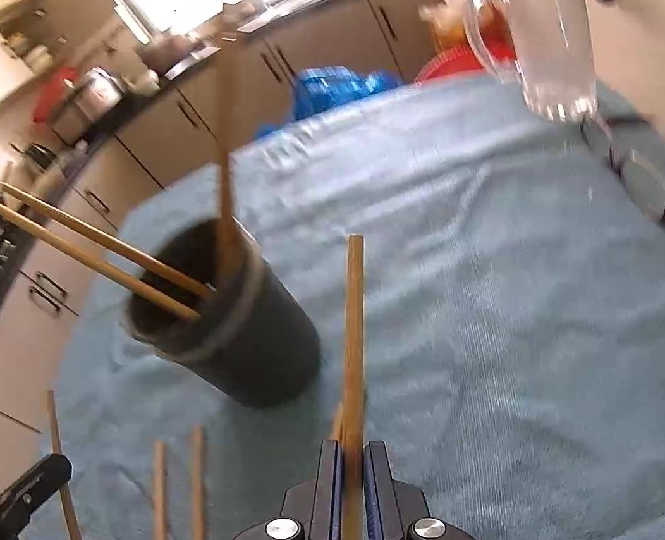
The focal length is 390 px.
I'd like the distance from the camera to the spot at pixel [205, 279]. roughly 0.227 metres
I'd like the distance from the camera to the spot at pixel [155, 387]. roughly 0.293 metres
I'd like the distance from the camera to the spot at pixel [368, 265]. roughly 0.279 metres
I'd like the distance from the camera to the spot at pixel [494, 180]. roughly 0.285 metres
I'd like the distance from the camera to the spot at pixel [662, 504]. roughly 0.105 metres
